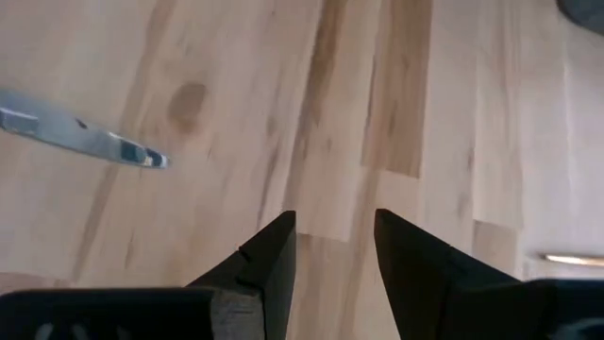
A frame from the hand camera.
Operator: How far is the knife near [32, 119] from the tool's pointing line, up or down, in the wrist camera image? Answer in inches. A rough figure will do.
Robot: Move 1 in up.
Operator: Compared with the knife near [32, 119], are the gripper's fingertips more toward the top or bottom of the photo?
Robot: The gripper's fingertips are nearer the bottom of the photo than the knife near [32, 119].
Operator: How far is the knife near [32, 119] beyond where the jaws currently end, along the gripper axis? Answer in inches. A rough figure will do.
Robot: That'd be 2 in.
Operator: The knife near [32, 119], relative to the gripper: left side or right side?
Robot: My answer: left.
